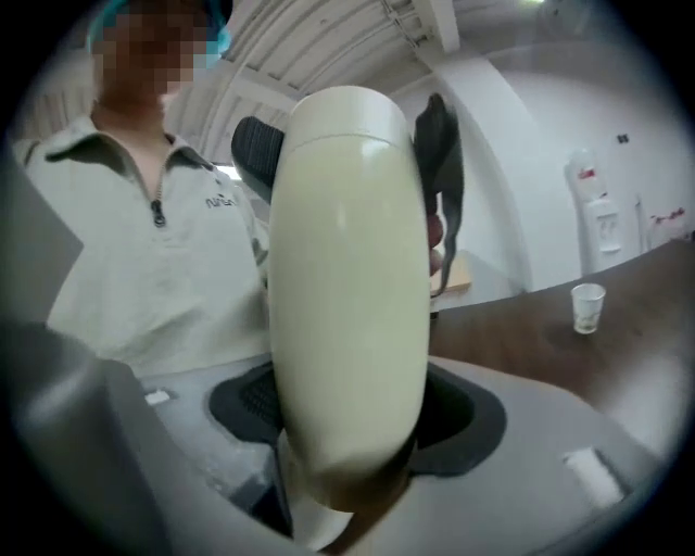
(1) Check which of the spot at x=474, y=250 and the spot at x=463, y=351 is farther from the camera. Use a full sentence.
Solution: Of the pair the spot at x=474, y=250 and the spot at x=463, y=351, the one farther out is the spot at x=474, y=250.
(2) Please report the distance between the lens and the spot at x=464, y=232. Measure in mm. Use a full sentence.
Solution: In this image, the depth of the spot at x=464, y=232 is roughly 1414 millimeters.
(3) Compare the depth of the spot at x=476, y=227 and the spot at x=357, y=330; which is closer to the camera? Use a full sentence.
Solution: From the camera's viewpoint, the closer of the spot at x=476, y=227 and the spot at x=357, y=330 is the spot at x=357, y=330.
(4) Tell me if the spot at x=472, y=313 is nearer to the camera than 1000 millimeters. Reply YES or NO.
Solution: YES
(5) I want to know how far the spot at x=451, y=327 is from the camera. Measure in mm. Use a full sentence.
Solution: The spot at x=451, y=327 sits 460 millimeters from the camera.
